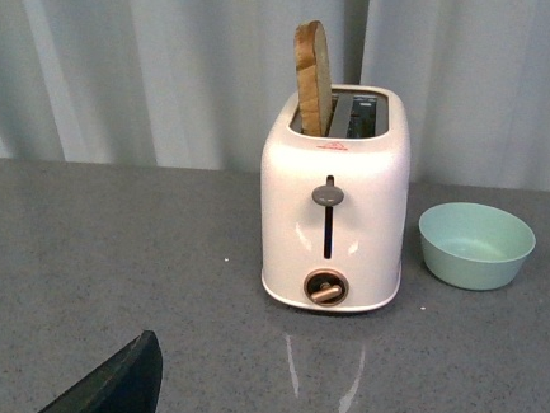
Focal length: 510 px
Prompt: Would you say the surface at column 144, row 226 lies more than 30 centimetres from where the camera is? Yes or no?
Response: yes

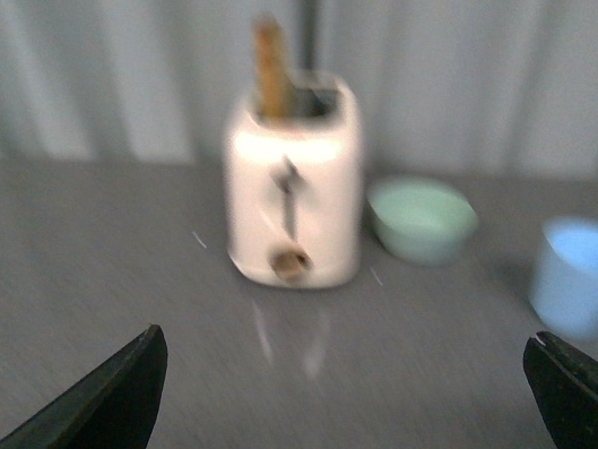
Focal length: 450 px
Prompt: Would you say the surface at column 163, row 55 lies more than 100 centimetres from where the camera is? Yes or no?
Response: no

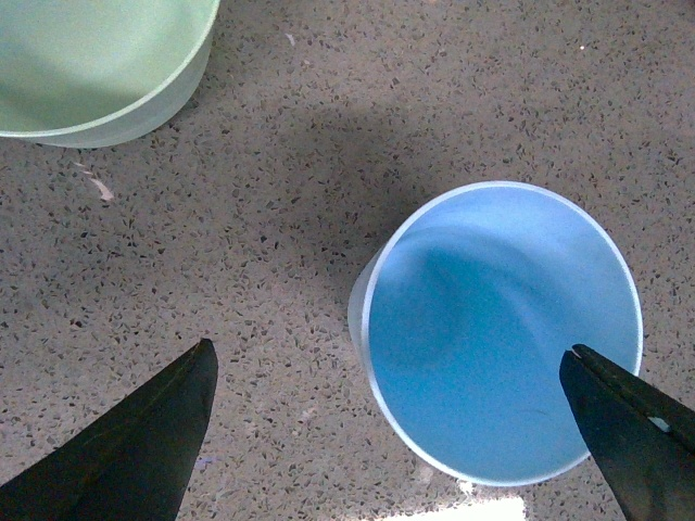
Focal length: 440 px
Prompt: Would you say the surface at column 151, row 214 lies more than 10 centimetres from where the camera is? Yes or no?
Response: yes

